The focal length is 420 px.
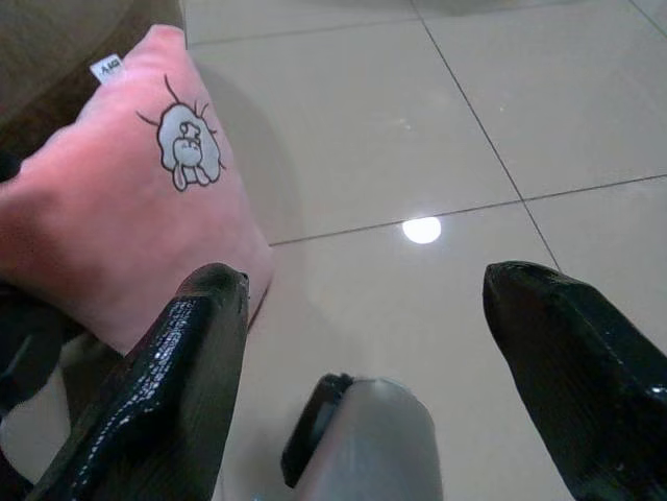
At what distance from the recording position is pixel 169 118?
344 mm

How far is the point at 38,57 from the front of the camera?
333 millimetres

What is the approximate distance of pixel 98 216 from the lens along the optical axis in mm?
314

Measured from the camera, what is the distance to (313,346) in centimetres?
56.9

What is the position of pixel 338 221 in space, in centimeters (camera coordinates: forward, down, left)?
(67.1, -3.8, -0.7)

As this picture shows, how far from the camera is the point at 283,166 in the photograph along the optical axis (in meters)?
0.724

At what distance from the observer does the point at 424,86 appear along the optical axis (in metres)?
0.823

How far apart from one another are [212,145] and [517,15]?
858 millimetres

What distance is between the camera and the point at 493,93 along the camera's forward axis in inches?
32.23

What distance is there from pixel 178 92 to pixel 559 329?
0.356 meters

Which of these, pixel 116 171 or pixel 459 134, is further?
pixel 459 134

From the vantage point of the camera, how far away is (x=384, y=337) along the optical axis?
22.65 inches

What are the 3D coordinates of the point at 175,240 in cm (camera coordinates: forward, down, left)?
(38.0, -0.5, 14.2)

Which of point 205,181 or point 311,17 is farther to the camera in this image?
point 311,17

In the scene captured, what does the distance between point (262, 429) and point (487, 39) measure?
861mm

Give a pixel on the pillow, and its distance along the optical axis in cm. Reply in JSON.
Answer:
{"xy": [136, 209], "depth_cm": 33.5}

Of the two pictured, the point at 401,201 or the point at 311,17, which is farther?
the point at 311,17

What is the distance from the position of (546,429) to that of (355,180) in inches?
25.81
